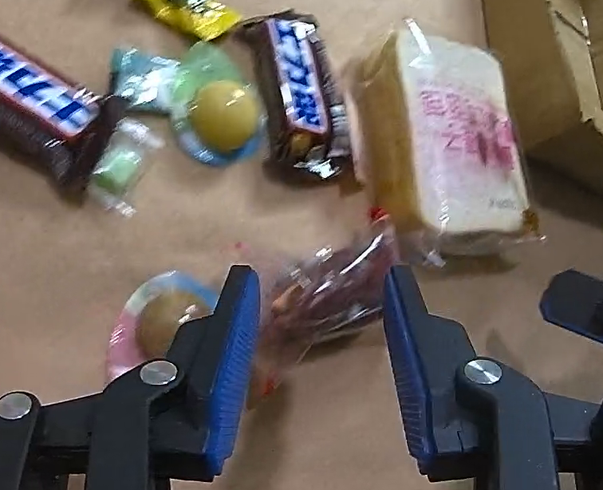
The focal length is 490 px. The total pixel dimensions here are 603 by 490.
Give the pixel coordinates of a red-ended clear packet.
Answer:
[333,302]

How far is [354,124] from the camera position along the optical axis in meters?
0.22

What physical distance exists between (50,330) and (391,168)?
151 millimetres

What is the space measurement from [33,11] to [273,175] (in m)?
0.12

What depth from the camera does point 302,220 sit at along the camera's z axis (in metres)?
0.20

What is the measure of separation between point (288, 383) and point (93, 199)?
0.10 m

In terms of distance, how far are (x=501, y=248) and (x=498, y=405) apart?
17.3 cm

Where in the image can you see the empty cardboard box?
[573,38]

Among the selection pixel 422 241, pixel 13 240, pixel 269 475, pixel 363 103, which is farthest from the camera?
pixel 363 103

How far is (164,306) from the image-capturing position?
16.6 cm

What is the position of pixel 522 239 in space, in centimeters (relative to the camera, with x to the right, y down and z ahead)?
(10.7, 0.0, 22.0)

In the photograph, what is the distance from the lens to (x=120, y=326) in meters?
0.16

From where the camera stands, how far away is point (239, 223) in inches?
7.32

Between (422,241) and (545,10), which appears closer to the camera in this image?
(422,241)

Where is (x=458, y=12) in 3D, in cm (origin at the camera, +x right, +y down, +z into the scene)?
(10.5, -15.1, 28.2)

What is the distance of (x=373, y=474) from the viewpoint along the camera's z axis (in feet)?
0.63

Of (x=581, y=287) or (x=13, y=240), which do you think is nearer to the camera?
(x=13, y=240)

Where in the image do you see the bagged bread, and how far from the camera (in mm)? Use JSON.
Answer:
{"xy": [453, 142], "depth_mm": 202}

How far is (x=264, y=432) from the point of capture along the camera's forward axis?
0.17 metres

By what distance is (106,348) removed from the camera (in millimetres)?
154
